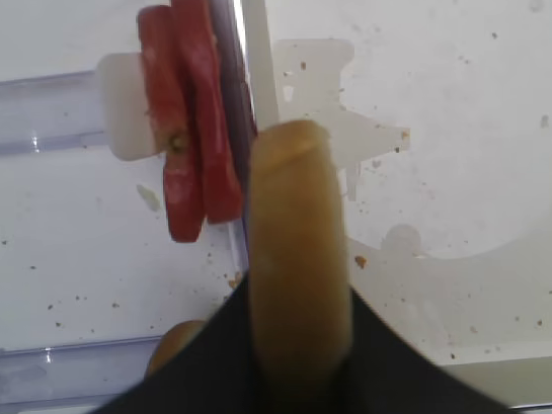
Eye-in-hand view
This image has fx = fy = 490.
- distance from camera to the surface at (471, 15) (cm): 21.1
- the surface at (55, 212) depth estimate (cm): 25.3
- the surface at (231, 18) vs the surface at (209, 284) closest: surface at (231, 18)
- distant one of the surface at (27, 302), the surface at (279, 380): surface at (27, 302)
- range to the surface at (294, 381) (cm): 8.1
- distance the surface at (27, 302) to the surface at (279, 380) (cm): 22.9
